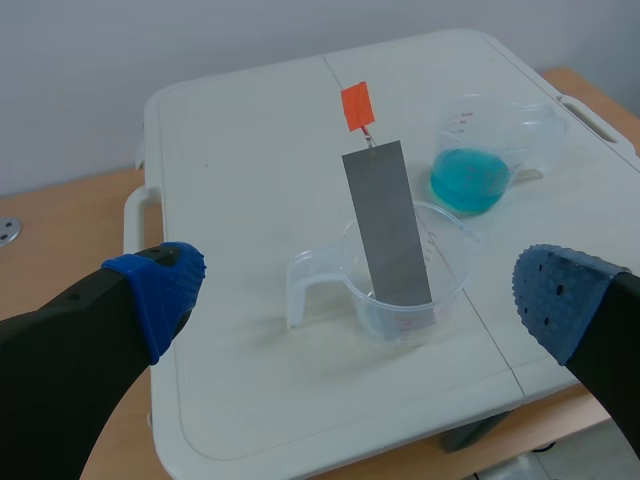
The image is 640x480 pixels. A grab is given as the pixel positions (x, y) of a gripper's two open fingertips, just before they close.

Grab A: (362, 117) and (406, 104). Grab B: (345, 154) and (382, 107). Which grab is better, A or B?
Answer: B

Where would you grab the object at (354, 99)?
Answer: [[332, 133], [381, 122]]

